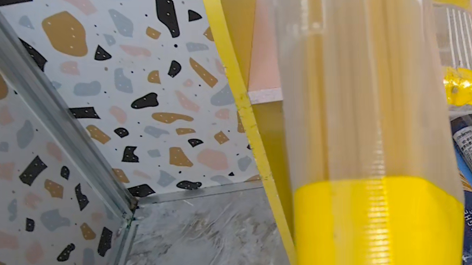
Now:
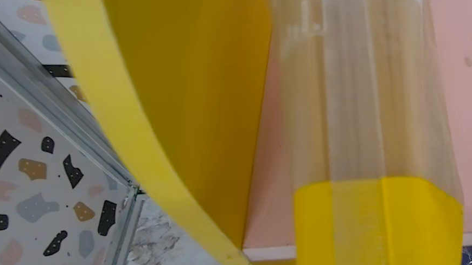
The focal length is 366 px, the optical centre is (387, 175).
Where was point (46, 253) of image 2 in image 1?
[59, 259]
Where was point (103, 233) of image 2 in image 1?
[101, 254]
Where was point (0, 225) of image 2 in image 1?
[29, 227]
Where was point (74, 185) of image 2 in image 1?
[81, 208]
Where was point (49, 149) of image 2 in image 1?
[66, 176]
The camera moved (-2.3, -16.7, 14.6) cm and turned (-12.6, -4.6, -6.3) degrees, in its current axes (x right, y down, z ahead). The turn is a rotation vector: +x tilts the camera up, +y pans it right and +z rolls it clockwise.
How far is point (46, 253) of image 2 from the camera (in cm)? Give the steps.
Match in image 1: (59, 259)
Lens distortion: small, but non-square pixels can throw off triangulation
Depth ~ 50.6 cm
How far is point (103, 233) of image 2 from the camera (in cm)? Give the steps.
Match in image 1: (101, 254)
Lens distortion: small, but non-square pixels can throw off triangulation
Depth ~ 60.8 cm
